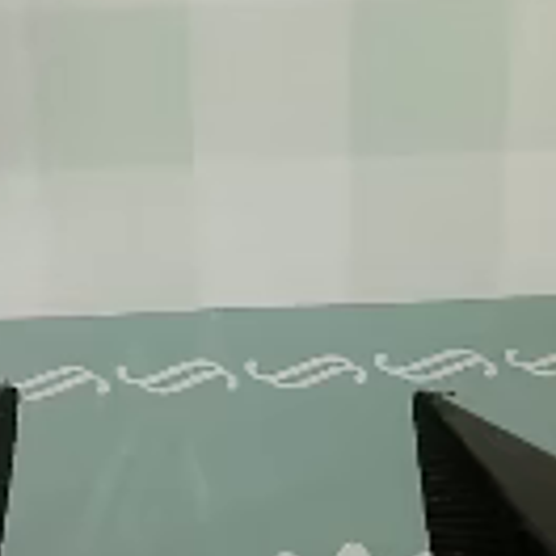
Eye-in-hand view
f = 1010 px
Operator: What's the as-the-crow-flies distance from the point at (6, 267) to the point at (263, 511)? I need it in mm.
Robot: 95 mm
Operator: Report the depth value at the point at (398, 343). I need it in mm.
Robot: 264 mm
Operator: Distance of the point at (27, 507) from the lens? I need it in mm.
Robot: 271 mm
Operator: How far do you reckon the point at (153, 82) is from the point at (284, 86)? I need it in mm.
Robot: 32 mm
